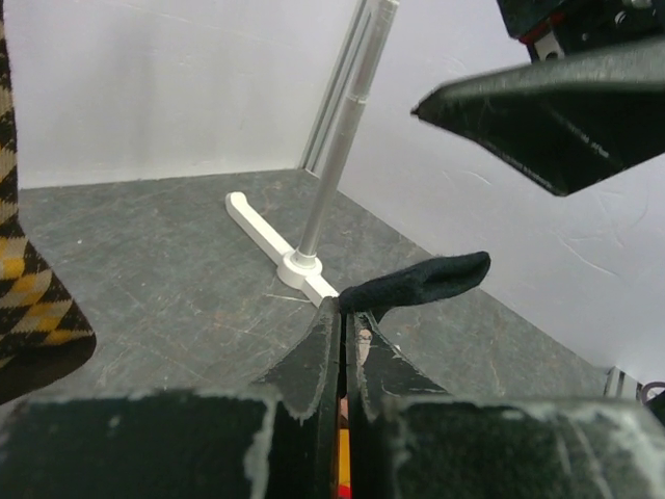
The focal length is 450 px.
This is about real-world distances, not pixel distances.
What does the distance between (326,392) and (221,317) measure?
45.1 centimetres

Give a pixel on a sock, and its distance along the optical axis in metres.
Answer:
(422, 280), 0.133 metres

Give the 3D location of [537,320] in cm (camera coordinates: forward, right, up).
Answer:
(79.2, 37.0, -12.8)

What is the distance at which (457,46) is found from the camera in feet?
2.62

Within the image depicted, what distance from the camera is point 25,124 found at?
564 millimetres

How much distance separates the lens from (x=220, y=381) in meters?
0.43

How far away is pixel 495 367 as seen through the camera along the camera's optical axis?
61.7 cm

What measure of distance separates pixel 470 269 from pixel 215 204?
621 mm

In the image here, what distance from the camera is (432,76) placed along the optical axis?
83.6cm

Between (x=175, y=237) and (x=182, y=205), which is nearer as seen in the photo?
(x=175, y=237)

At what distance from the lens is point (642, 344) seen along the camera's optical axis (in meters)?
0.71

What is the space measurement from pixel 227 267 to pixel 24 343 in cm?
32.8

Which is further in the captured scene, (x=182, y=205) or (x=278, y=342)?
(x=182, y=205)

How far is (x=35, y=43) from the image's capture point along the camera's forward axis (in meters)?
0.53

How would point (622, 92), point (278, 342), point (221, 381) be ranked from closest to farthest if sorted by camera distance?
point (622, 92) → point (221, 381) → point (278, 342)

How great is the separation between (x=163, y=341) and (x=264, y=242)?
0.23 m

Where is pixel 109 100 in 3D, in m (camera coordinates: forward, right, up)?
(0.624, -0.305, 0.204)

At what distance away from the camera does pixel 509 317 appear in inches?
29.89
